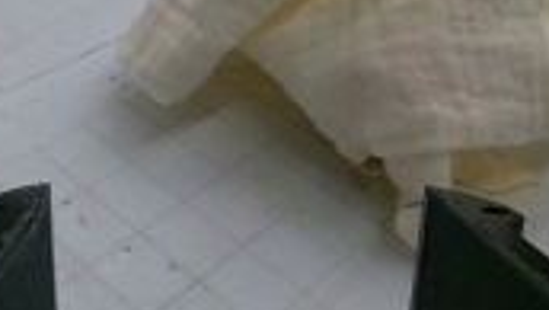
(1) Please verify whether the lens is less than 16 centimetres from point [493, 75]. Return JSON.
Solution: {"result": false}
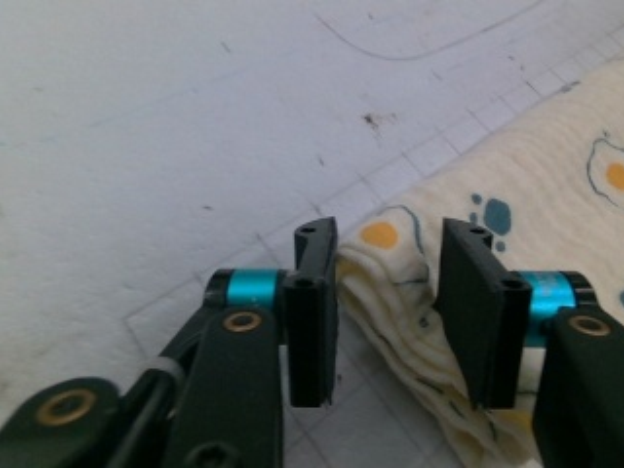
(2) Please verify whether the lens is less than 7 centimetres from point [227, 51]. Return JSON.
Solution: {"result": false}
